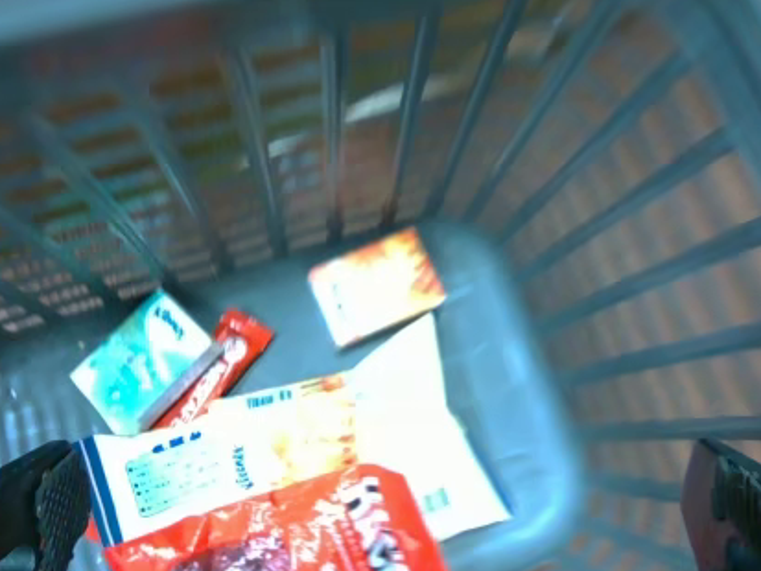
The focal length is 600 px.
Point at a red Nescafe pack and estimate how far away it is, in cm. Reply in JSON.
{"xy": [330, 535], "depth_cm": 31.1}
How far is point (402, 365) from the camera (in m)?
0.364
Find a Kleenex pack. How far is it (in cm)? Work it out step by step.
Pixel: (157, 352)
Edge pixels: (98, 411), (191, 321)
Span in the image = √((191 - 98)² + (411 - 321)²) = 129 px
True span ≈ 7.2 cm
Depth = focal length · true span / span in the image = 600 · 7.2 / 129 = 33.5 cm
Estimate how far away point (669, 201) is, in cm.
24.8
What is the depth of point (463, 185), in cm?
37.0
